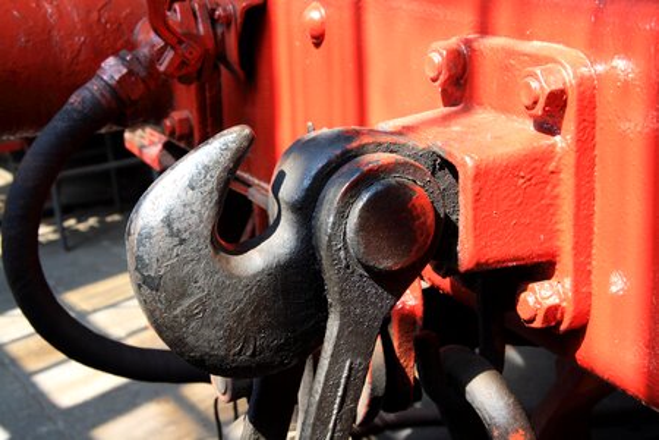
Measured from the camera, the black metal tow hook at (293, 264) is 116.8 cm away.
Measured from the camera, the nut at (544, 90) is 115.4 cm away.
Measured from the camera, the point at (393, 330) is 137.0 cm away.
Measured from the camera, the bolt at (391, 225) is 113.8 cm away.
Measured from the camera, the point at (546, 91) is 115.3 cm away.
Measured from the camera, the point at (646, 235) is 113.8 cm away.
